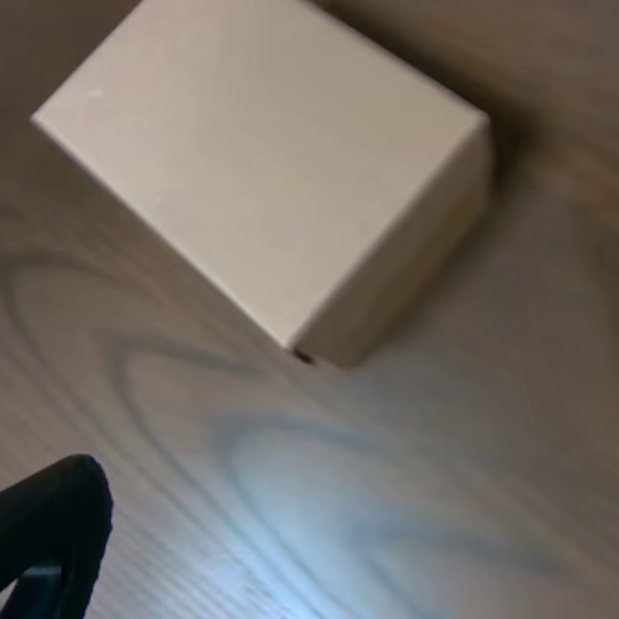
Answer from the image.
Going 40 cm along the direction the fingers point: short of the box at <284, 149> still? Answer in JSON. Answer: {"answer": false}
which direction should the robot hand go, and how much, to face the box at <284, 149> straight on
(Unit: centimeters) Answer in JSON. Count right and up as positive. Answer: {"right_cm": -5.1, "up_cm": 1.2}
